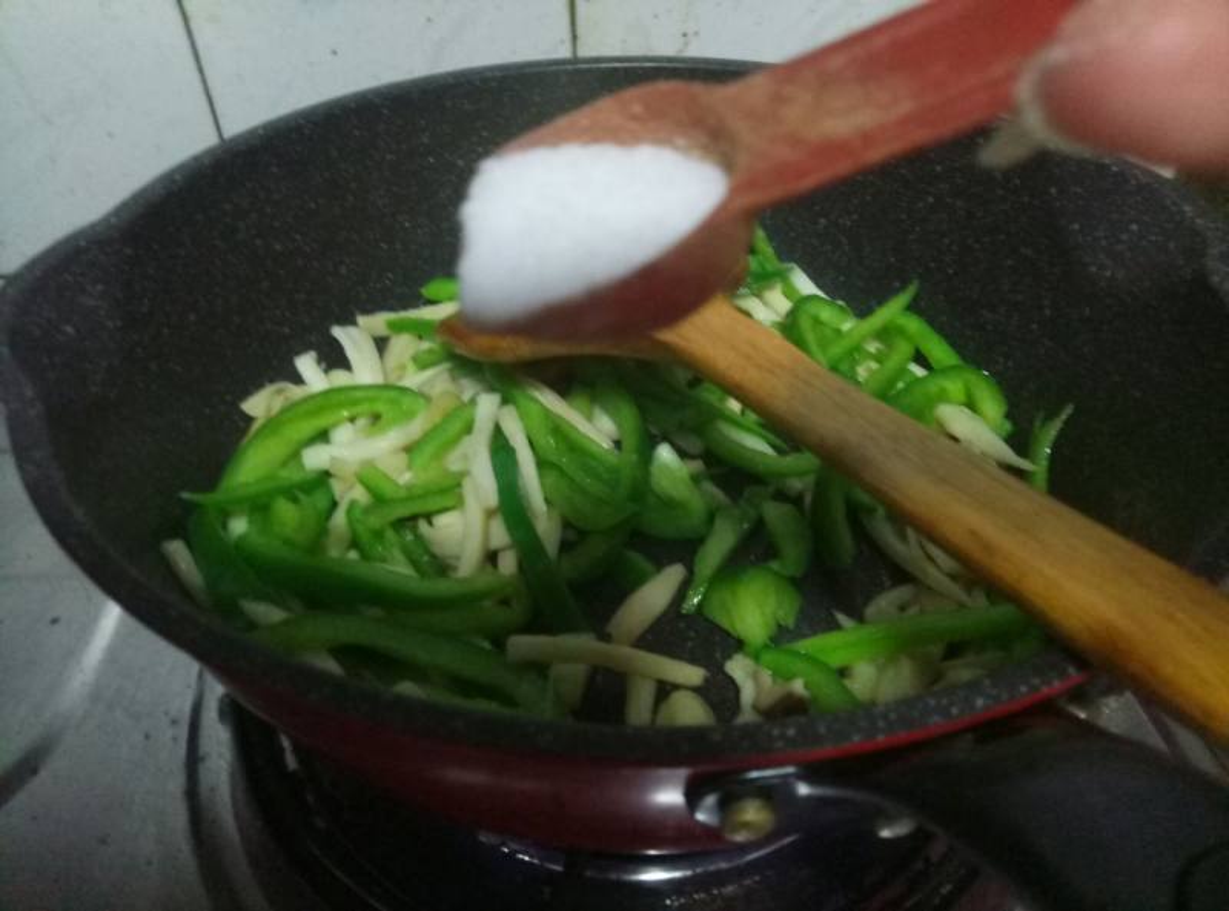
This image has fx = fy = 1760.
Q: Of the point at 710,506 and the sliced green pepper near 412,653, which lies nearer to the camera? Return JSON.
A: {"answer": "sliced green pepper near 412,653"}
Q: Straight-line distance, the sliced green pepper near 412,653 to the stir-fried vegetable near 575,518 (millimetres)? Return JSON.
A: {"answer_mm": 64}
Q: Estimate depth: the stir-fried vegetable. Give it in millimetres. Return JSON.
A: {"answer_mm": 420}
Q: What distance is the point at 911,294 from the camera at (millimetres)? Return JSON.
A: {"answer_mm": 453}
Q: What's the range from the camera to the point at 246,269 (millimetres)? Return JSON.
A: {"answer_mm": 431}
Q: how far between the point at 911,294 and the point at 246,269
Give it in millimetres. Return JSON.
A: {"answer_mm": 168}
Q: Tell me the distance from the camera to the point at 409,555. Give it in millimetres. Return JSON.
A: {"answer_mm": 413}
